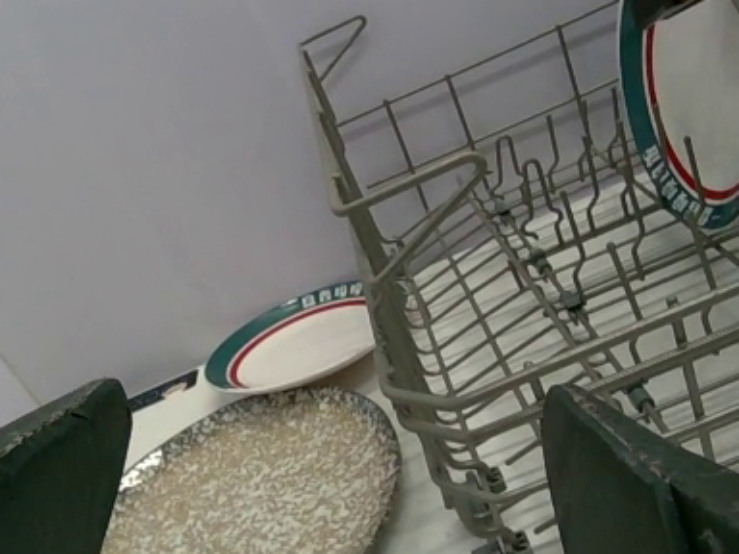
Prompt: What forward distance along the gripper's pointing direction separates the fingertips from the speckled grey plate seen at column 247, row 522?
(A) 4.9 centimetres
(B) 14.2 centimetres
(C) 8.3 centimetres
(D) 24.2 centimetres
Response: (B)

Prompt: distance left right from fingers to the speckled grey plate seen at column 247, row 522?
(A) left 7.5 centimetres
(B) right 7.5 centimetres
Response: (A)

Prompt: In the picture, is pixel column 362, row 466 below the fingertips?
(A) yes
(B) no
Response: (A)

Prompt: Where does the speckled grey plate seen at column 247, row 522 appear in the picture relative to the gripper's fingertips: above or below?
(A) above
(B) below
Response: (B)

